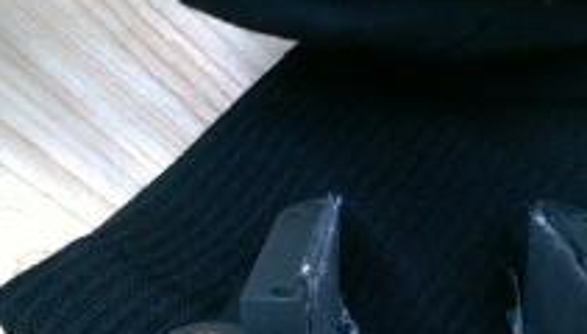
How far does the point at [68, 212] lie from the point of view of this shot (cm)? Format: JSON
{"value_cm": 13.3}
Need depth of the point at [190, 185] from the camera. (in cm) Format: JSON
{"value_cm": 11.1}
Tell me by how much the point at [285, 109] is farther from the camera than the point at [577, 237]. (in cm) Format: JSON
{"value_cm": 4.4}
Tell me the distance from the camera to the point at [499, 193]. (in cm) Format: JSON
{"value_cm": 10.2}
In this photo, does the point at [215, 296] lie less than 5.4 centimeters from the point the shot was taken from? Format: JSON
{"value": false}
Say the depth of the point at [154, 157]. (in cm) Format: JSON
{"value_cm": 13.9}
